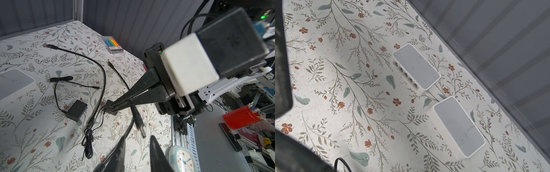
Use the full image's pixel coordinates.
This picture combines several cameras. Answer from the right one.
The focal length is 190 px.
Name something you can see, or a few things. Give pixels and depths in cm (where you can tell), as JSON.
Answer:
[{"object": "black barrel plug", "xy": [284, 149]}, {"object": "white switch", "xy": [416, 67], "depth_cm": 42.3}]

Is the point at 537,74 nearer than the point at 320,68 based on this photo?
No

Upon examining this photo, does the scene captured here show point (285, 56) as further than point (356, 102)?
No

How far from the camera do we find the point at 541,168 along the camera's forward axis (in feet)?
1.541

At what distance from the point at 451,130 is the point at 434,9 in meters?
0.349

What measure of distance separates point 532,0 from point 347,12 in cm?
39.0

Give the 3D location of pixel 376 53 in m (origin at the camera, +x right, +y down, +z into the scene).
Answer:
(-0.082, -0.069, 0.420)

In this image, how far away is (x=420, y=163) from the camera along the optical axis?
340mm

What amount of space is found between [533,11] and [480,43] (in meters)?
0.121

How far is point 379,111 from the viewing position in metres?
0.351

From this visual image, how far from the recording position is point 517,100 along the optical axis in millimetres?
530

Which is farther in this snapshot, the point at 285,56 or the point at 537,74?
the point at 537,74

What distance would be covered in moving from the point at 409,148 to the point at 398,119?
0.167 ft

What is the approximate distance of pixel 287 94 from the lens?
0.062 meters

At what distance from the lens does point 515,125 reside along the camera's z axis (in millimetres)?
507

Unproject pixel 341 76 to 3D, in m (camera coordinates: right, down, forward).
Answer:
(-0.137, -0.018, 0.347)

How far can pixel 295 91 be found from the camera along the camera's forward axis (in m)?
0.290

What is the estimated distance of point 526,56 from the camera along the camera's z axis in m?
0.482
